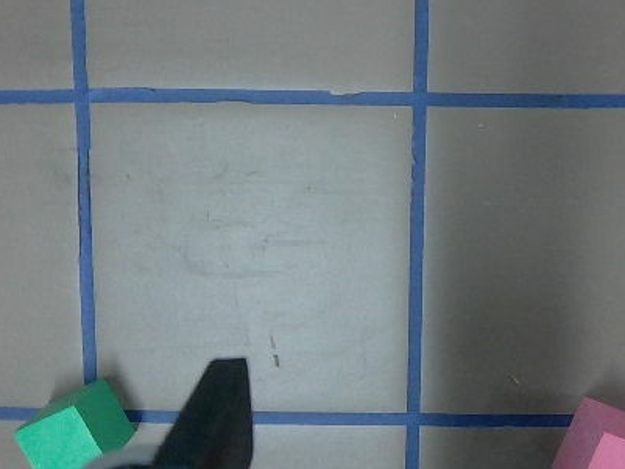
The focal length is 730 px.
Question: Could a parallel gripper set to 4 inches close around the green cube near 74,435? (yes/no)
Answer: yes

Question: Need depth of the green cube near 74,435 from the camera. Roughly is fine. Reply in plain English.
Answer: I'd say 19 inches.

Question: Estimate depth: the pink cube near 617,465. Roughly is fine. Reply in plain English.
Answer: I'd estimate 19 inches.

